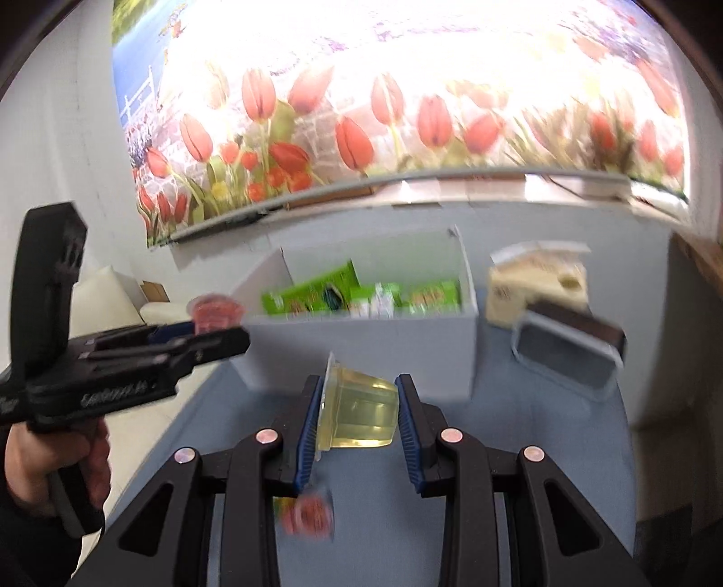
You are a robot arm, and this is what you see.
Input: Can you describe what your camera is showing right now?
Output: My gripper is holding a small clear cup of pale yellow jelly above a blue-grey table, with a white box of green packets behind it, a hand-held black gripper on the left and a tulip picture on the wall.
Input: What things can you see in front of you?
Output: Jelly cups, a white box, green packets, a table, black grippers, a hand and a tulip picture.
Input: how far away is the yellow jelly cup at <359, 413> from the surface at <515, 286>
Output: 0.283 m.
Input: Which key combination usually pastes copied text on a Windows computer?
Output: Ctrl + V
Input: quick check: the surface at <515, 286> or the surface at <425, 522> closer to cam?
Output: The surface at <425, 522>.
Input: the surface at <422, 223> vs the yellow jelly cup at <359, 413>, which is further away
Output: The surface at <422, 223>.
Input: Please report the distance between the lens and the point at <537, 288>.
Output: 0.277 m.
